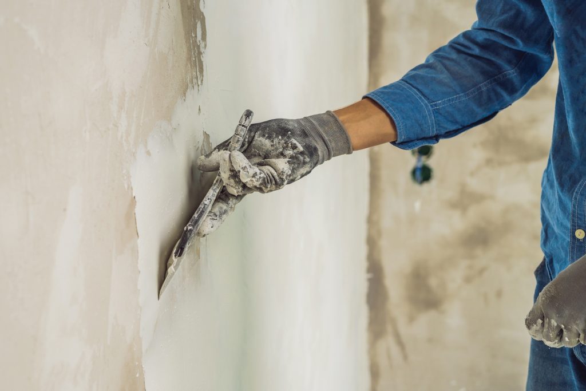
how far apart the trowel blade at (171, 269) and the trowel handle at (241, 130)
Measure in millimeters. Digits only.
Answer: 186
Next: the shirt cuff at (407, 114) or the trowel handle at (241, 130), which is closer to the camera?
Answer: trowel handle
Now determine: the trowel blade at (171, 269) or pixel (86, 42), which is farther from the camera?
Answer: trowel blade at (171, 269)
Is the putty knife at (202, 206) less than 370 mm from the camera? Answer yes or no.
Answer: no
